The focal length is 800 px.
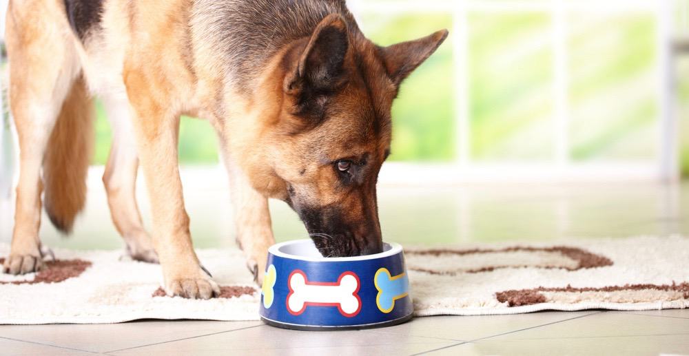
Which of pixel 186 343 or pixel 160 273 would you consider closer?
pixel 186 343

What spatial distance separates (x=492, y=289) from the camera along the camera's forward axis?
2420 millimetres

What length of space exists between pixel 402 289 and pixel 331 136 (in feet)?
1.49

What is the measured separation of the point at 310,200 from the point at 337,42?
1.57ft

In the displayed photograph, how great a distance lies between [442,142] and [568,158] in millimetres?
1513

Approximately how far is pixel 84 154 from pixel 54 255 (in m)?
0.47

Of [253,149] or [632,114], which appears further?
[632,114]

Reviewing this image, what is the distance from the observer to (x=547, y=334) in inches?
76.0

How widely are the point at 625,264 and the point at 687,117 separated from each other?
26.1ft

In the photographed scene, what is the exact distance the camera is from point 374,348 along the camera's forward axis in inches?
71.9

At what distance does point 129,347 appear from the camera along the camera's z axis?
1854 millimetres

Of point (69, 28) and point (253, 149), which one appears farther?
point (69, 28)

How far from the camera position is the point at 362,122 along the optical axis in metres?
2.17

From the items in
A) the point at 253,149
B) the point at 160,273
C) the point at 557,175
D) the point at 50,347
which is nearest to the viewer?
the point at 50,347

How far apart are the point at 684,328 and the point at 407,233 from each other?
8.35ft

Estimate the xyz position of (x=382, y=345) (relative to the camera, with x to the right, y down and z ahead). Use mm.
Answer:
(87, 388, 1855)

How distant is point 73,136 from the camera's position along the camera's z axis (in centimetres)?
345

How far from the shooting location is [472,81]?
31.4 feet

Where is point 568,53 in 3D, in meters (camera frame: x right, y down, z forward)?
(2.70, -1.50, 9.62)

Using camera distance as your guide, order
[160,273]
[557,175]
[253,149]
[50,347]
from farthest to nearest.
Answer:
[557,175] > [160,273] > [253,149] > [50,347]

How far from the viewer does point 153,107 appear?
266cm

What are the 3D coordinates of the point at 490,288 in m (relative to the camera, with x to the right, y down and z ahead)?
(0.45, 0.34, 2.44)

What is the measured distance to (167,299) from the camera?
2.41 meters
